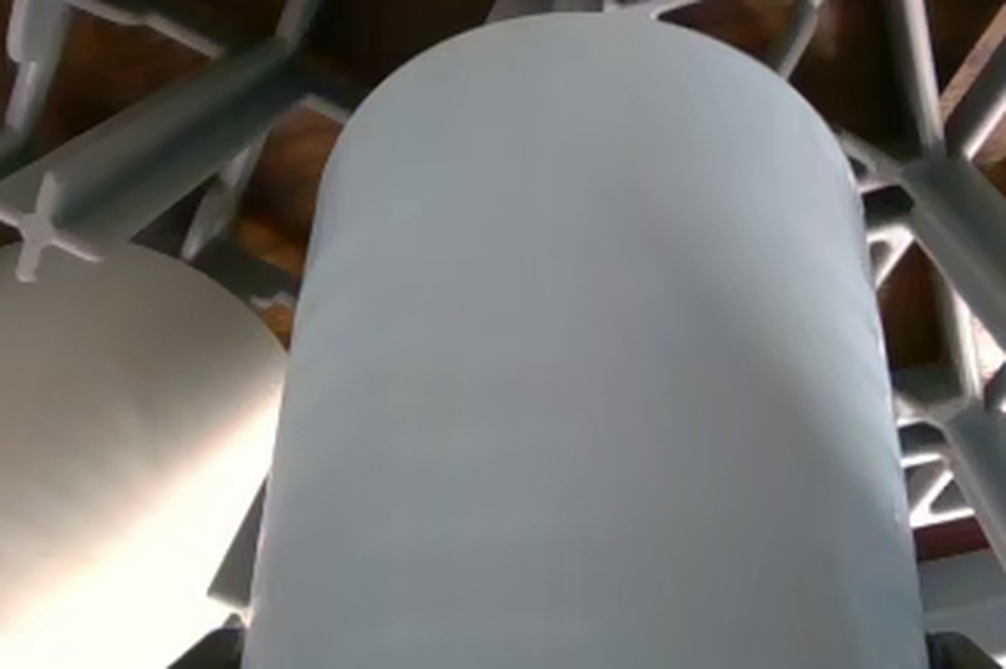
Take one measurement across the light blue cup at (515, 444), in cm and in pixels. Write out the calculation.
Physical span ≈ 5.6 cm
Endpoints: (277, 444), (896, 444)
Apparent span = 896 − 277 = 619 px
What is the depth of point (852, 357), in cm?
9.2
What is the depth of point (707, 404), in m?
0.079
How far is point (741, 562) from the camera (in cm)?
7.4
